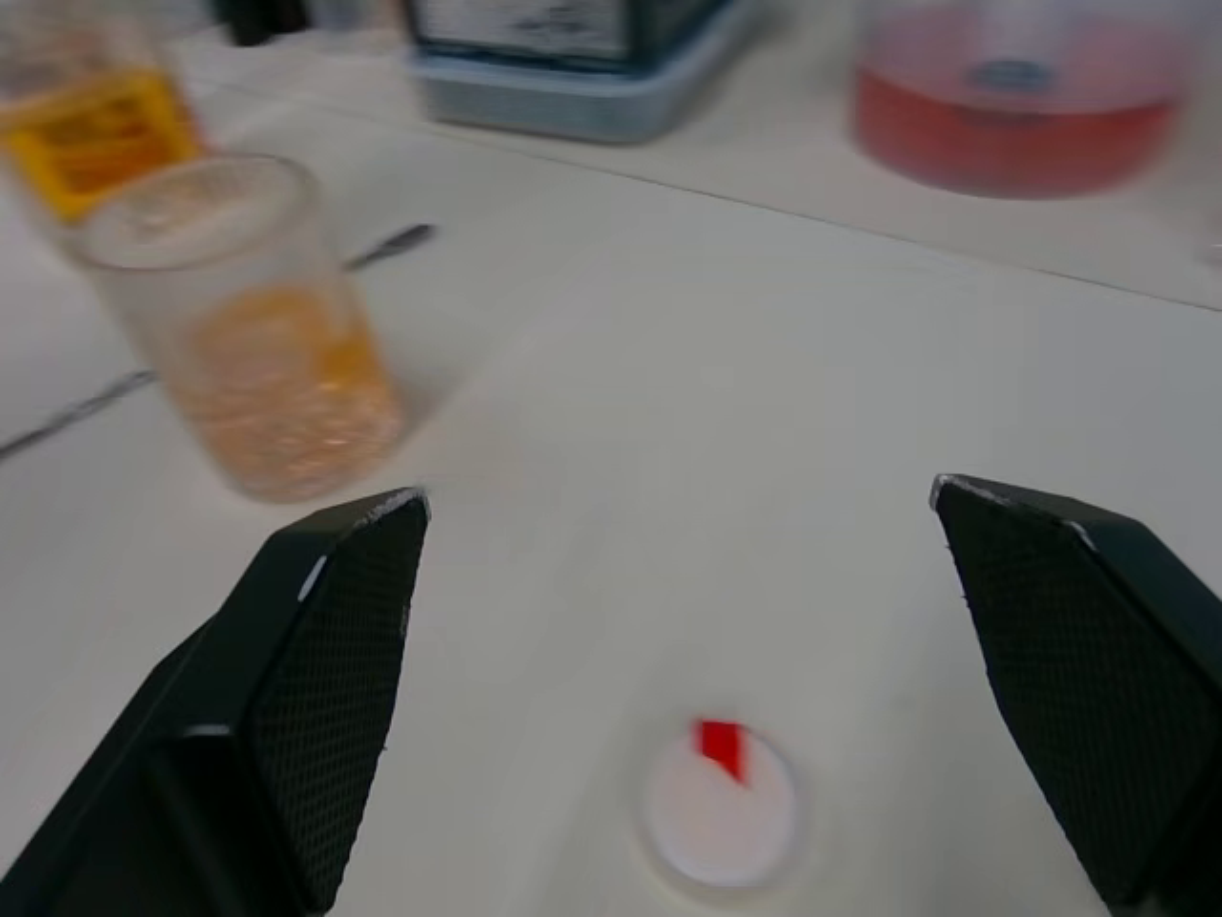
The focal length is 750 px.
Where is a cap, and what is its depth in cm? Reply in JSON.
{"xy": [718, 810], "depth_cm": 17.8}
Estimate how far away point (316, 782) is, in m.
0.066
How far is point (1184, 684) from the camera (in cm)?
6.0
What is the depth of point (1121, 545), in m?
0.071
